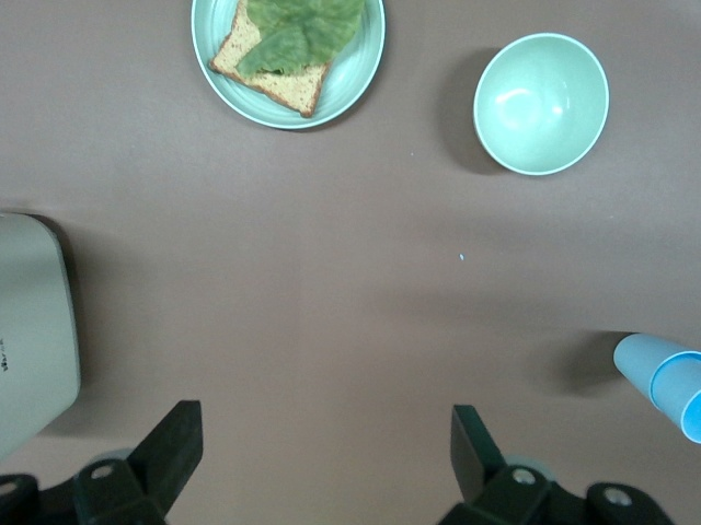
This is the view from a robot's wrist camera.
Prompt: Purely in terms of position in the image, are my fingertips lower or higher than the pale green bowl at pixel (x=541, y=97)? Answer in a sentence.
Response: In the image, the fingertips appear lower than the pale green bowl at pixel (x=541, y=97).

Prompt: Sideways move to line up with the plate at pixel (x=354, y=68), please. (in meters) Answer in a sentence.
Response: The sideways correction needed to align the end effector with the plate at pixel (x=354, y=68) is 0.010m to the right.

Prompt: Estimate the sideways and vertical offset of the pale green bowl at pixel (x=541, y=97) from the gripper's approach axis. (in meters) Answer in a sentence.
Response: To center the pale green bowl at pixel (x=541, y=97) on the tool axis, the gripper moves 0.213m to the right and 0.220m up.

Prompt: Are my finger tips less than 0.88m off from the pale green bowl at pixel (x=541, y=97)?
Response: Yes.

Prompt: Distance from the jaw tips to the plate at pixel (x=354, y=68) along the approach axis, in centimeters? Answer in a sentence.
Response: Measured along the approach axis, the fingertips are short of the plate at pixel (x=354, y=68) by 31.4cm.

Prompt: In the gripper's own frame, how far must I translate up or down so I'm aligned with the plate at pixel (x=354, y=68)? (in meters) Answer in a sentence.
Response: The gripper's vertical error to the plate at pixel (x=354, y=68), expressed in its own frame, is 0.250m up.

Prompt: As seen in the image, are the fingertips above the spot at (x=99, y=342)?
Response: No.

